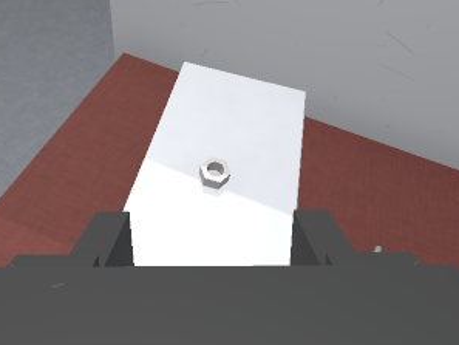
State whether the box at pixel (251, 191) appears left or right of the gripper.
right
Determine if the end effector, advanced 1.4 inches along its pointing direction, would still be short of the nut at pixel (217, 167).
yes
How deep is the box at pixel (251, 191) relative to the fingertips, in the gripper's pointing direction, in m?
0.083 meters
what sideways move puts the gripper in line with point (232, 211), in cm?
right: 1.3 centimeters
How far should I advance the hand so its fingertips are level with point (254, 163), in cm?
10.0 centimeters
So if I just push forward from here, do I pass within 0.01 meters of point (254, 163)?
no
